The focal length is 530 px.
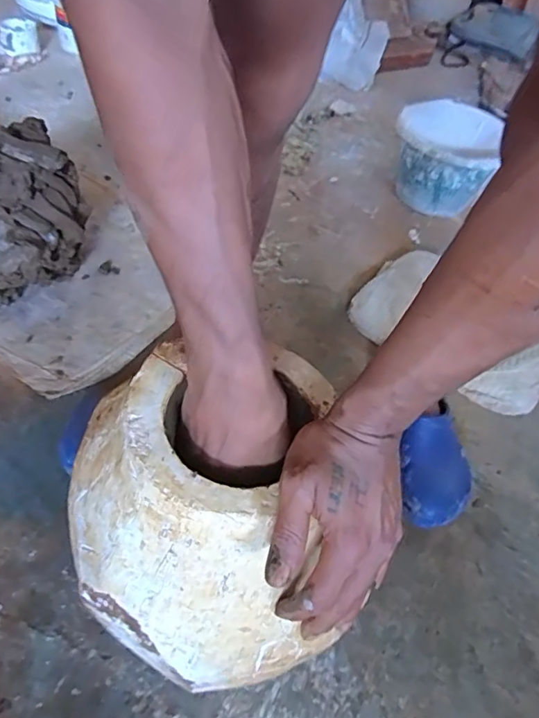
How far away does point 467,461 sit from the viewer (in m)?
0.761

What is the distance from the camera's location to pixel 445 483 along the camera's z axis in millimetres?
739

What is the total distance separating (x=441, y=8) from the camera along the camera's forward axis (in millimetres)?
1855

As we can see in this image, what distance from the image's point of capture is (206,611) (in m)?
0.372

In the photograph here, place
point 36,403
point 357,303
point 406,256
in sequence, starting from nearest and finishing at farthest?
point 36,403
point 357,303
point 406,256

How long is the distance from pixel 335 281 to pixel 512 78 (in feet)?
4.084

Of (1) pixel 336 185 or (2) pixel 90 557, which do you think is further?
(1) pixel 336 185

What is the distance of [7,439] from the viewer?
2.370 feet

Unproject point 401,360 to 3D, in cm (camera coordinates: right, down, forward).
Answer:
(7.6, 0.1, 31.4)

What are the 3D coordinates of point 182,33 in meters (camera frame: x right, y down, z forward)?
(-0.046, -0.171, 0.282)

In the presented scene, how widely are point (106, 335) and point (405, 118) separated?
794 mm

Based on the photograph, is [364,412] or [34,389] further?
[34,389]

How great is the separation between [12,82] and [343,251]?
3.169 feet

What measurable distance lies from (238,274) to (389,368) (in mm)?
108

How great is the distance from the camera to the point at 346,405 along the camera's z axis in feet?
1.157

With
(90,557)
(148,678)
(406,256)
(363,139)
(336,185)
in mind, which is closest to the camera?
(90,557)

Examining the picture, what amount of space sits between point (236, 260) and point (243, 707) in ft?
1.628

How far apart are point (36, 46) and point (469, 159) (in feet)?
3.947

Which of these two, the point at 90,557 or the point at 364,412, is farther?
the point at 90,557

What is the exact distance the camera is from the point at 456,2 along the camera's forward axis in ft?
6.097

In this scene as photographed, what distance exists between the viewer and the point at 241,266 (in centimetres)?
32.9

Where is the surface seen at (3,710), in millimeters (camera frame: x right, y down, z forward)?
(-278, 368, 526)

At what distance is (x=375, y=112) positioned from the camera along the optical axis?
5.036ft
